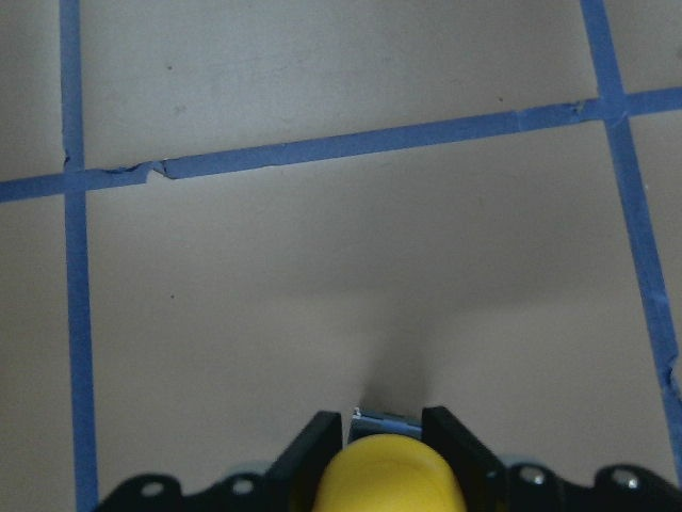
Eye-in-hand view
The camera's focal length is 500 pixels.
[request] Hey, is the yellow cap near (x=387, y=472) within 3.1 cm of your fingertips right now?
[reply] Nope
